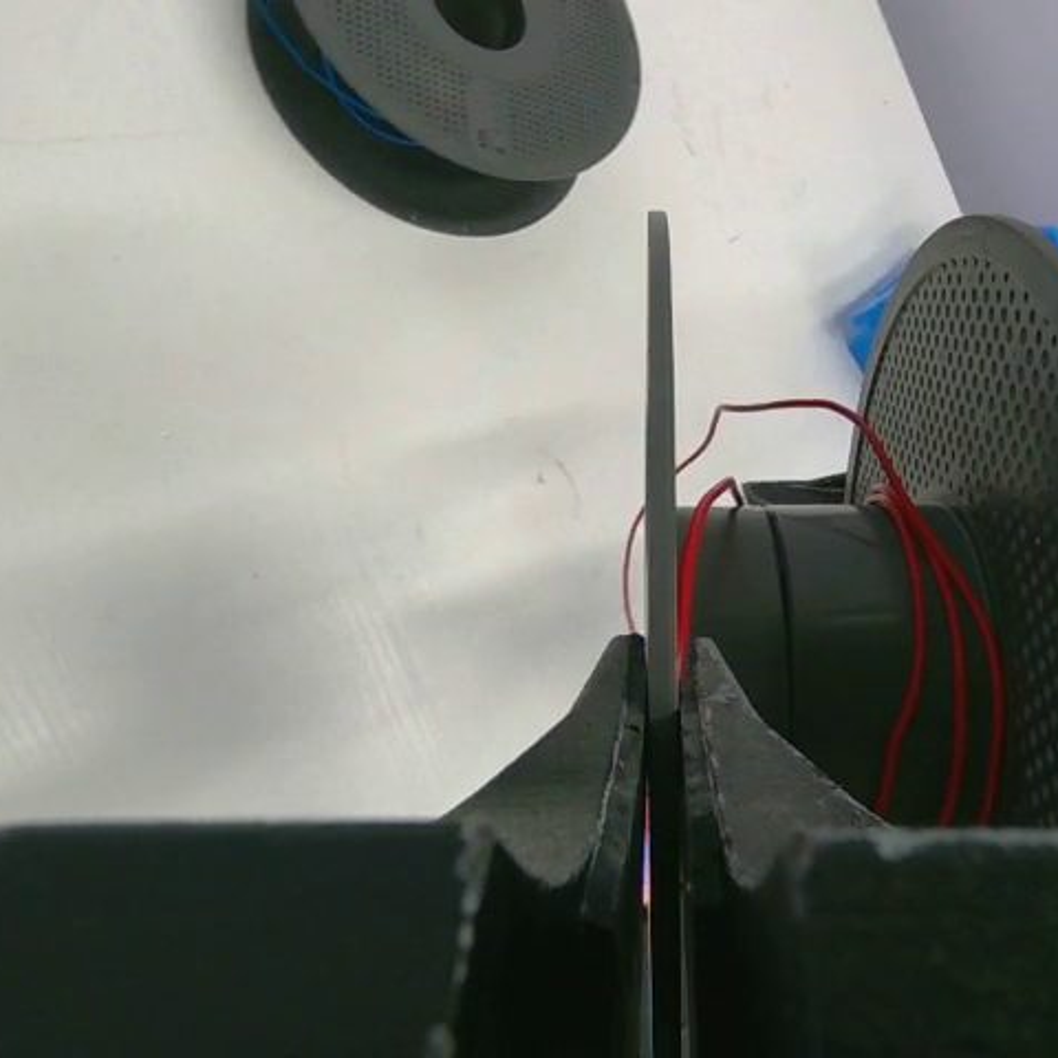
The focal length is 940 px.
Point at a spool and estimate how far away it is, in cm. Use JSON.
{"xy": [455, 100], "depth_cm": 46.3}
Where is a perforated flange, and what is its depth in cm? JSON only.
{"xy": [999, 402], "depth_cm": 17.1}
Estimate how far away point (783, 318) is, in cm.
66.7
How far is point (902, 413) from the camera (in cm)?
21.6
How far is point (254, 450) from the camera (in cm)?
44.4
